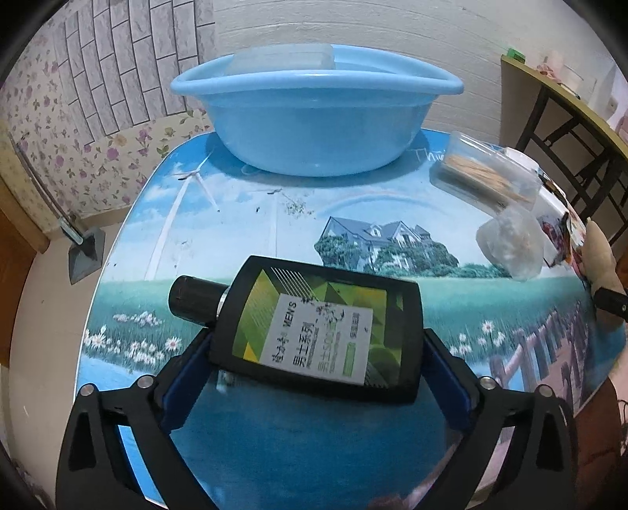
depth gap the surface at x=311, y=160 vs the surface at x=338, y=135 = 0.021m
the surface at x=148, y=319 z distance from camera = 0.116m
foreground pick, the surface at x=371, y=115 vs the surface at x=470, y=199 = the surface at x=371, y=115
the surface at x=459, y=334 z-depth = 0.111m
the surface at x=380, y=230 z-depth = 0.153m
